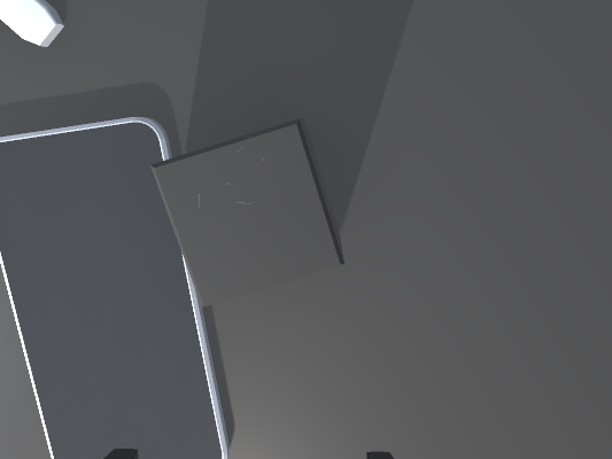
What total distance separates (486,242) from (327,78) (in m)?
0.094

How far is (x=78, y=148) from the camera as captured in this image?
233 mm

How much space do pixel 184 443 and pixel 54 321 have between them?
75mm

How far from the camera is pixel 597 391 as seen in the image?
0.843 ft

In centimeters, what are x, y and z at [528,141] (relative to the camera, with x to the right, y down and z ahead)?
(9.0, -3.6, 23.6)

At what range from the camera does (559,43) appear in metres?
0.228

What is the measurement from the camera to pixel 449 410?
0.854ft

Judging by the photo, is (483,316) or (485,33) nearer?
(485,33)

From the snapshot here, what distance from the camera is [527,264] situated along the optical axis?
0.246 m

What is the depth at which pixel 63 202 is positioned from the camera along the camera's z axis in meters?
0.237

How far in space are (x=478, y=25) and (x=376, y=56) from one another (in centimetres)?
4.2

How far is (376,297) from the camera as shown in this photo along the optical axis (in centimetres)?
25.1

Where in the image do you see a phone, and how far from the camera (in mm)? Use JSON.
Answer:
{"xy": [103, 300], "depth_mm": 245}

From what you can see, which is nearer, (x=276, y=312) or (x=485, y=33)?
(x=485, y=33)

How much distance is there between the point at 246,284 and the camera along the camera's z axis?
198 millimetres

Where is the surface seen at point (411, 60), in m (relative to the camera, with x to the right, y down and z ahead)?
(0.042, -0.067, 0.231)

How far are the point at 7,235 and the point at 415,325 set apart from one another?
0.560ft
